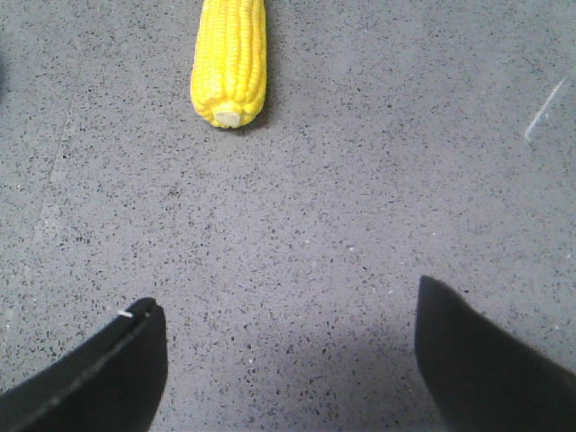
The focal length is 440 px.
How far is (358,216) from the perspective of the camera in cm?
28.9

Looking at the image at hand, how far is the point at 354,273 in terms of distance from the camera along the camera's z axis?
27.1 cm

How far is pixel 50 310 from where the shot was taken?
0.259 m

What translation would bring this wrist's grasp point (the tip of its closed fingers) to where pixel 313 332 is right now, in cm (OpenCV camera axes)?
(1.3, 4.1, 13.7)

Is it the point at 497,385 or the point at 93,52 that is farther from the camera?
the point at 93,52

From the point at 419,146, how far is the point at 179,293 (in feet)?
0.629

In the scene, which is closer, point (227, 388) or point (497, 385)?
point (497, 385)

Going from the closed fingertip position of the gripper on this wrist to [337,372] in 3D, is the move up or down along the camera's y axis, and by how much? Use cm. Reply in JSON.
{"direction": "down", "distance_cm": 5.9}

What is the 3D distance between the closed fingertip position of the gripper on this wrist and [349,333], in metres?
0.147

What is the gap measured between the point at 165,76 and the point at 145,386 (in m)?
0.290

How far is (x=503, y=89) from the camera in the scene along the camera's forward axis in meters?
0.342

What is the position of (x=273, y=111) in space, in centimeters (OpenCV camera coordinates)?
(-0.9, -7.1, 33.1)

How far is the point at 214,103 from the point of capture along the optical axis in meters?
0.294

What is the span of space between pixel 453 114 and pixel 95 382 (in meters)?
0.312

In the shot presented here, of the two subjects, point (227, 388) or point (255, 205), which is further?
point (255, 205)

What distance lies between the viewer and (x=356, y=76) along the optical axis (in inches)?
13.69

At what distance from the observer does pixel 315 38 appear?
36.9 cm

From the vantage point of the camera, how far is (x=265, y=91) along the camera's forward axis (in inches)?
13.40

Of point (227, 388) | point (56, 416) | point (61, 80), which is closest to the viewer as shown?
point (56, 416)

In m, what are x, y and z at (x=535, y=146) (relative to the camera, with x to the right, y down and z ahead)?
(0.178, -0.042, 0.317)

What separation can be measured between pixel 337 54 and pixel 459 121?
0.110 m

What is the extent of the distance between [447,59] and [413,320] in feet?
0.707

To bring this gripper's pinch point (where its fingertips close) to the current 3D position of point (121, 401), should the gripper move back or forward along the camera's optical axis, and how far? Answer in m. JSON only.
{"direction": "back", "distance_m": 0.028}

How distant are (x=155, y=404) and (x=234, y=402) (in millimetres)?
141

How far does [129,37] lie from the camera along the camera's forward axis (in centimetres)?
36.8

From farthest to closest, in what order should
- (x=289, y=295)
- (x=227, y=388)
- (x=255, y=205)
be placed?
(x=255, y=205) → (x=289, y=295) → (x=227, y=388)

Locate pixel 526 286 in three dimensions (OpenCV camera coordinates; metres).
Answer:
(0.144, 0.048, 0.267)
